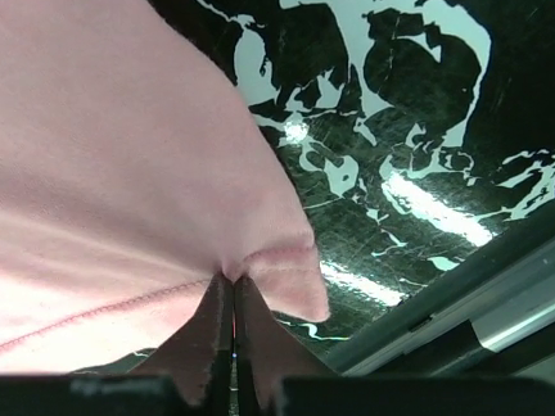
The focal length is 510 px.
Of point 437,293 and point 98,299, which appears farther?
point 437,293

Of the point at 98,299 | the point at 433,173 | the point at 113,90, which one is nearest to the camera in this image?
the point at 113,90

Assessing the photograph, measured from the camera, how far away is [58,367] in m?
0.17

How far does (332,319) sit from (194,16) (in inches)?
4.28

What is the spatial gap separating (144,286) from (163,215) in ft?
0.10

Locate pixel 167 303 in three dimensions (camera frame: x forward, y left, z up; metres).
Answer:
(0.153, 0.034, -0.030)

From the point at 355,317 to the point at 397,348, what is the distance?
0.05 meters

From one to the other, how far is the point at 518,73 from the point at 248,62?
58 millimetres

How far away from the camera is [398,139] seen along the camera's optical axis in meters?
0.12

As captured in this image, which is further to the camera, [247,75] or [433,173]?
[433,173]

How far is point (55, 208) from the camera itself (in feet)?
0.40

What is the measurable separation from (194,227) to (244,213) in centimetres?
1.4

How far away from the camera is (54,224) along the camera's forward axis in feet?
0.41

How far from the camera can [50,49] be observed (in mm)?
96

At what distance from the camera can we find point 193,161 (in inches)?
4.64

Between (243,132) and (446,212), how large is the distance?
6.1 cm

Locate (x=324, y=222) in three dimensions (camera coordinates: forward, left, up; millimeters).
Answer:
(138, -12, -4)

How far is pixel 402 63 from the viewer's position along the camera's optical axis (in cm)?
10.7

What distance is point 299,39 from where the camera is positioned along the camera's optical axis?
101 millimetres

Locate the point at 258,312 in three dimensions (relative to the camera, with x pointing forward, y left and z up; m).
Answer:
(0.113, 0.004, -0.024)

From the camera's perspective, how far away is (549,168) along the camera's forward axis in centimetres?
13.1

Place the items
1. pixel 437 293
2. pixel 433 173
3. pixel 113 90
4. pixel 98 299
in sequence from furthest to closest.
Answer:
pixel 437 293 > pixel 98 299 > pixel 433 173 > pixel 113 90

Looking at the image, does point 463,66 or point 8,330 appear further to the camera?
point 8,330
